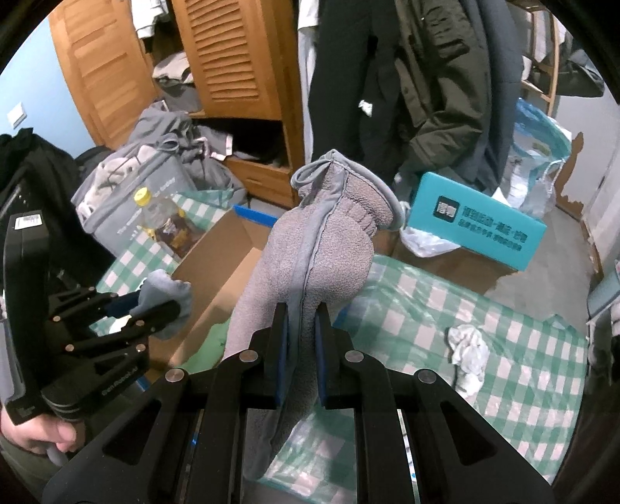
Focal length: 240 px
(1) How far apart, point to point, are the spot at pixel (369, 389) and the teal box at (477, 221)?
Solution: 20.1 inches
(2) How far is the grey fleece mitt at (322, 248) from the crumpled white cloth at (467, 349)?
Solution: 12.2 inches
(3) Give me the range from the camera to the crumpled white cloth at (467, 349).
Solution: 10.5 inches
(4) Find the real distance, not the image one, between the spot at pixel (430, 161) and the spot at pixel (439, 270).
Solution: 12.1 inches
